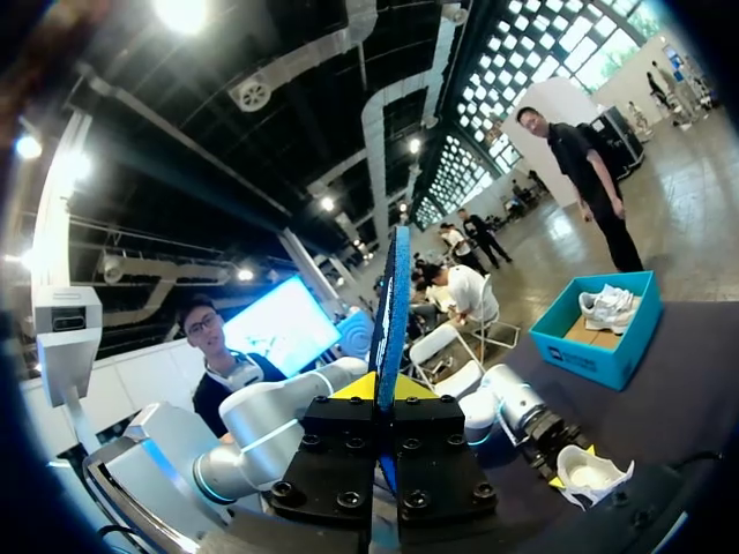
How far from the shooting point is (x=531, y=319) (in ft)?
7.838

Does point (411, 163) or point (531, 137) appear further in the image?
point (411, 163)

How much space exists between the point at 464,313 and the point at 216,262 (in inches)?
249.30

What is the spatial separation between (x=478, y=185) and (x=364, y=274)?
4814mm

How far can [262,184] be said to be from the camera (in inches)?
189.92

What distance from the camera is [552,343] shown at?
57.8 cm

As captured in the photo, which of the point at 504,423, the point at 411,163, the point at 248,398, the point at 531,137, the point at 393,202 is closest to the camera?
the point at 248,398

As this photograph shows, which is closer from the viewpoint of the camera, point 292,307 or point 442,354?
point 292,307

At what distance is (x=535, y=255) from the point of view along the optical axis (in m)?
3.895

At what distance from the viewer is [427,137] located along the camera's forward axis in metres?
6.820

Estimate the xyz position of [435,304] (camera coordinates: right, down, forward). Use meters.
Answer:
(0.728, 0.299, 3.493)

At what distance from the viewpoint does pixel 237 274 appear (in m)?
6.110

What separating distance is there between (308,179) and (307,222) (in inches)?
64.75

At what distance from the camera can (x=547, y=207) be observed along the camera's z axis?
5606mm

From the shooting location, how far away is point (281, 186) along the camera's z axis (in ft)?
17.267

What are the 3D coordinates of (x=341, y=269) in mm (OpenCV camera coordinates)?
(-1429, -452, 7682)

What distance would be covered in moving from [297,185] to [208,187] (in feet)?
7.749
